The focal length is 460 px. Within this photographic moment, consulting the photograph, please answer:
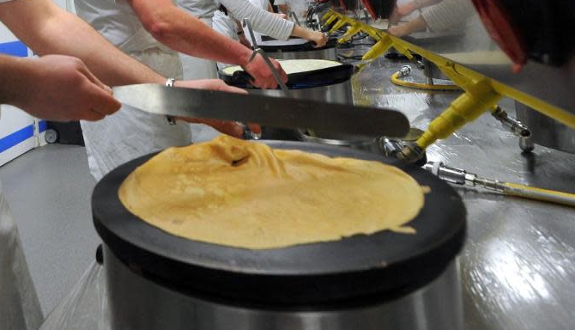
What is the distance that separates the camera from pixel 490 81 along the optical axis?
0.82 m

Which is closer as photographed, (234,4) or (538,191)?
(538,191)

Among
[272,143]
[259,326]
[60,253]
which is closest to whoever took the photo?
[259,326]

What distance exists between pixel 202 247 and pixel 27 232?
2627 mm

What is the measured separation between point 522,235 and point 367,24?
1.58 m

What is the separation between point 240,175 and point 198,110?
13 cm

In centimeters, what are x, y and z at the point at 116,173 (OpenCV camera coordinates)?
(-29, 1, 76)

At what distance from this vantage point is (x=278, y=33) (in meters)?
2.74

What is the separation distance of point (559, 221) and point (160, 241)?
2.77ft

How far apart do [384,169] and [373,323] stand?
321 millimetres

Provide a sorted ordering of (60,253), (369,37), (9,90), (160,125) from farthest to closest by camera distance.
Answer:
(369,37) > (60,253) > (160,125) > (9,90)

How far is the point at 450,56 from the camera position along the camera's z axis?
1020 mm

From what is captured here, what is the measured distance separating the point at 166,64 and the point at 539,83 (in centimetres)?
144

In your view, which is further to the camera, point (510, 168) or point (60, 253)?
point (60, 253)

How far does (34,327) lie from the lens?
44.4 inches

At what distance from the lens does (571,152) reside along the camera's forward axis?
3.93 feet

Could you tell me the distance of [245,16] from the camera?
98.0 inches

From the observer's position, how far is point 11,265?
1061 millimetres

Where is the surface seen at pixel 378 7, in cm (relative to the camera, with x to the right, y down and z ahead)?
(37, -64, 187)

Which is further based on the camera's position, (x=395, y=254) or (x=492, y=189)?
(x=492, y=189)

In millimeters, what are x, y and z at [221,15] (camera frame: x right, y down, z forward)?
(-483, -1102, 3351)

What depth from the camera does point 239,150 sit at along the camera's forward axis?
0.81m

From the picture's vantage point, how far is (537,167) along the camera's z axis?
127 centimetres
